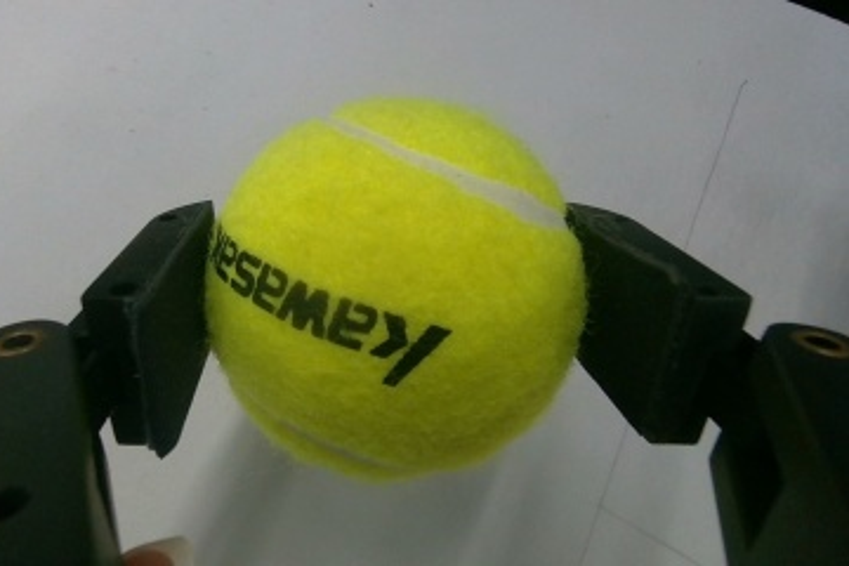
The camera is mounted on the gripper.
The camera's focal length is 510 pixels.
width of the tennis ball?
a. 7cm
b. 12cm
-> a
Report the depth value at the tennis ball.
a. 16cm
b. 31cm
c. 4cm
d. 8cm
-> d
